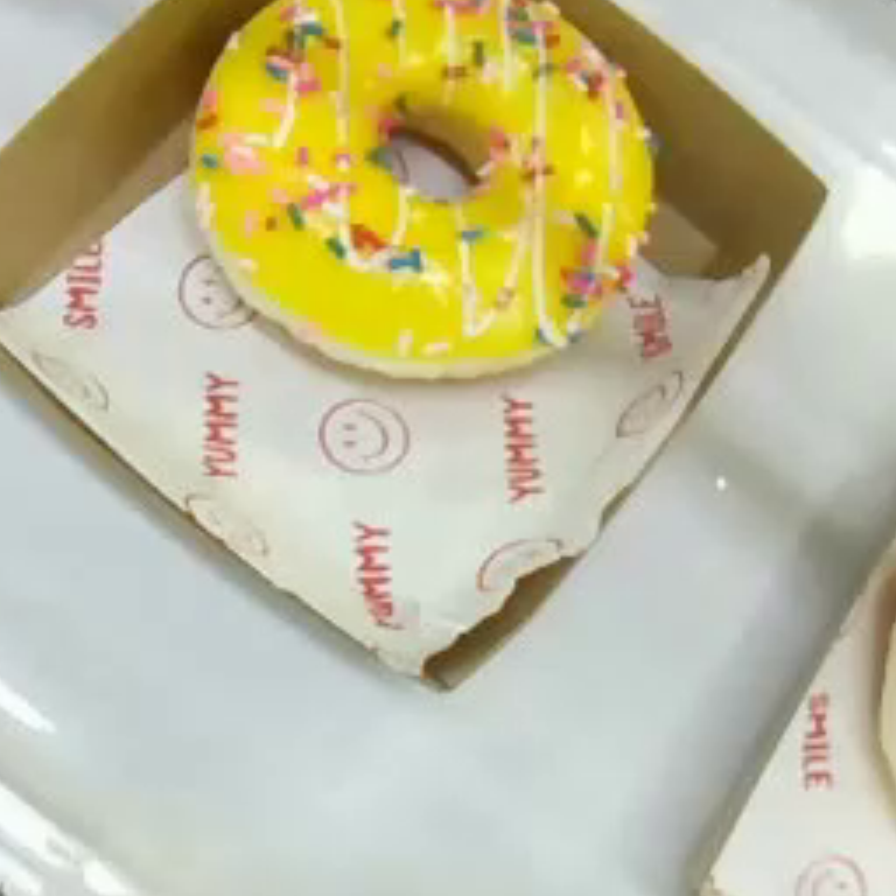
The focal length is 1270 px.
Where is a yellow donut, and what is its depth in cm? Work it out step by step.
Location: (404, 285)
Opposite edges: (199, 107), (643, 234)
Size in pixels = sqrt((643 - 199)**2 + (234 - 107)**2) = 462 px
Real size ~ 9.1 cm
Distance from the camera = focal length * real size / size in pixels = 1270 * 9.1 / 462 = 25.0 cm
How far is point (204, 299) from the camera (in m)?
0.26
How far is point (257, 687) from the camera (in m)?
0.25
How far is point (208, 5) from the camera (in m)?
0.24
